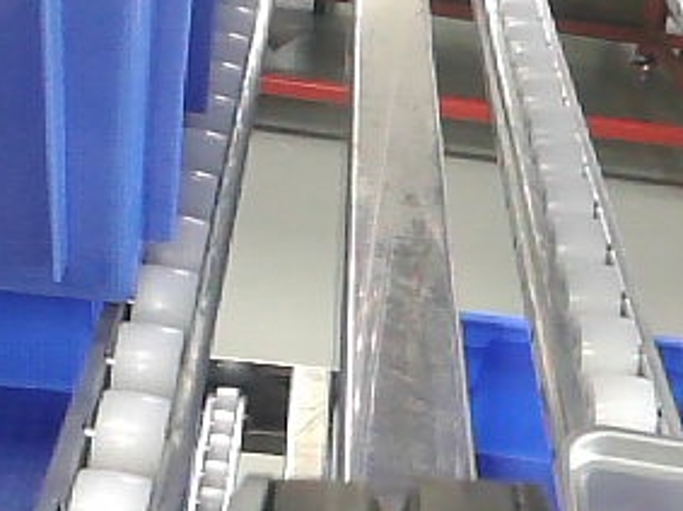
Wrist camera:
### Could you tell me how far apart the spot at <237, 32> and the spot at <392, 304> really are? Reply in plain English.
The actual distance between the spot at <237, 32> and the spot at <392, 304> is close to 29.0 centimeters.

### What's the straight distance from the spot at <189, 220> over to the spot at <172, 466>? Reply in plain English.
Measured point to point, the spot at <189, 220> and the spot at <172, 466> are 12.9 centimeters apart.

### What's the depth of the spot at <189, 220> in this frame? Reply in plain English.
Relative to the camera, the spot at <189, 220> sits at a depth of 48.3 centimeters.

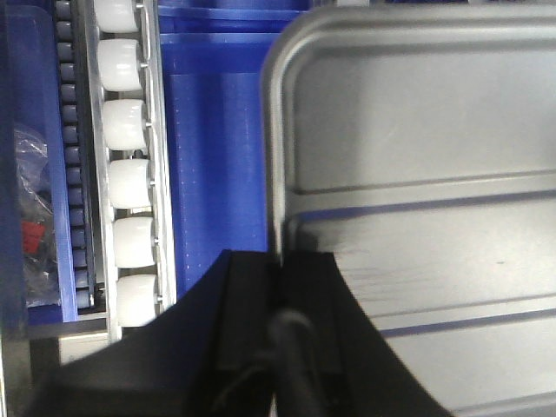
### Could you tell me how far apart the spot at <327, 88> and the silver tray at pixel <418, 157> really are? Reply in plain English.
The actual distance between the spot at <327, 88> and the silver tray at pixel <418, 157> is close to 3.4 centimeters.

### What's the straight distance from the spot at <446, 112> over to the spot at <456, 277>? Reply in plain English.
Measured point to point, the spot at <446, 112> and the spot at <456, 277> are 5.2 centimeters apart.

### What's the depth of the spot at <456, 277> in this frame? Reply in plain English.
Relative to the camera, the spot at <456, 277> sits at a depth of 13.5 centimeters.

